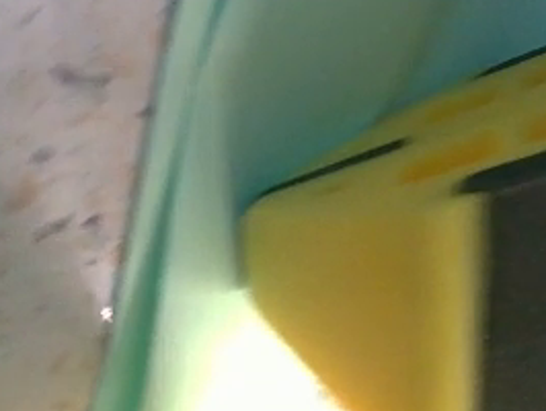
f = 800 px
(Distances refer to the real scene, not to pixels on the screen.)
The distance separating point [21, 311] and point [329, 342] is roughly 3.5 cm.
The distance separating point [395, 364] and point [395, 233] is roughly 1.5 cm.
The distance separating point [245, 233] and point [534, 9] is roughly 6.2 cm.
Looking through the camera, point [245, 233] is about 10.2 cm away.
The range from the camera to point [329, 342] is 9.1 cm.
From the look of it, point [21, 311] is 8.9 cm from the camera.
